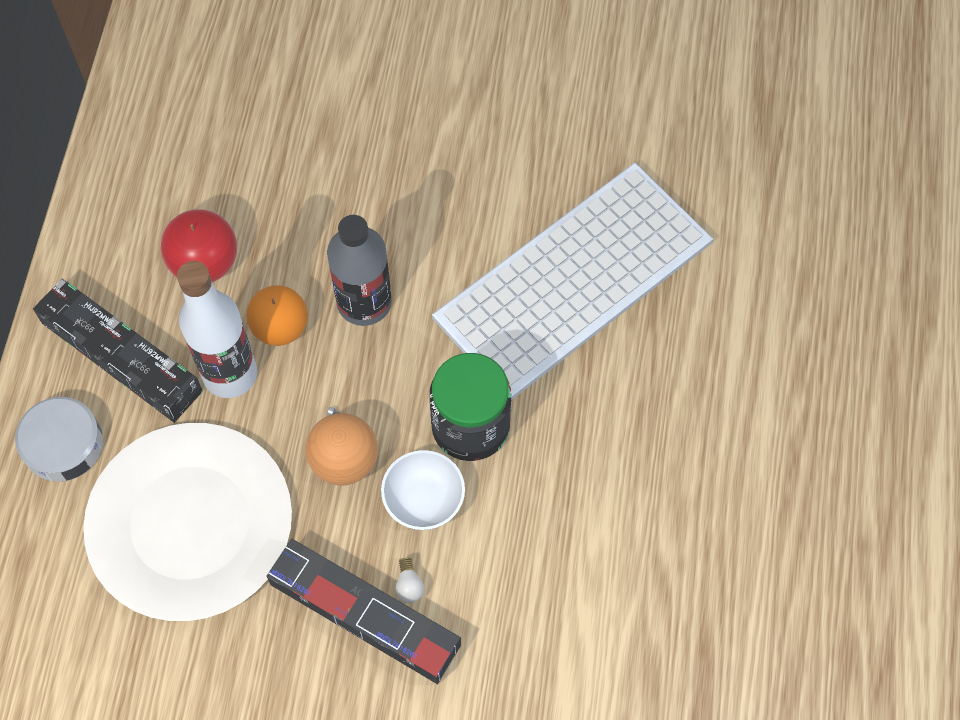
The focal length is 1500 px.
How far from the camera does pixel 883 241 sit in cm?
169.4

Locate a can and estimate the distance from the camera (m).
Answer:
(59, 439), 1.557 m

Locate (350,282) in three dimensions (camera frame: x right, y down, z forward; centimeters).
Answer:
(-13.4, -8.0, 155.5)

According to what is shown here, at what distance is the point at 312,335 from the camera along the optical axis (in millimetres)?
1645

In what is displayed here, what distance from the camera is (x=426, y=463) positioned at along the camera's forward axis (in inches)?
61.83

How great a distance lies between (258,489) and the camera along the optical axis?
156.2 centimetres

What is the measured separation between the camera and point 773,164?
1734mm

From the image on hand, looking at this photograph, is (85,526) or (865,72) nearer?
(85,526)

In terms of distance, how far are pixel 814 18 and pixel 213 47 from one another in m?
0.725

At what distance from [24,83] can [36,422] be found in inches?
28.15

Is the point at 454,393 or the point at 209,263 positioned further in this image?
the point at 209,263

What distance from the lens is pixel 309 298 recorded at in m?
1.663

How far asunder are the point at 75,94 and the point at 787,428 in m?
1.270

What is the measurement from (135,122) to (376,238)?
394 millimetres

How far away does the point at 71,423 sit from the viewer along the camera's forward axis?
5.133 feet

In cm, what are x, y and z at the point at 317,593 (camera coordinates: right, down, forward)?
(-16.1, 23.1, 149.0)

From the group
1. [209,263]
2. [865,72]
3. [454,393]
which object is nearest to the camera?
[454,393]

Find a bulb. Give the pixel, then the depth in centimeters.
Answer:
[408,582], 150.3 centimeters

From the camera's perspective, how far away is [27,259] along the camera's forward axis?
2.198 meters
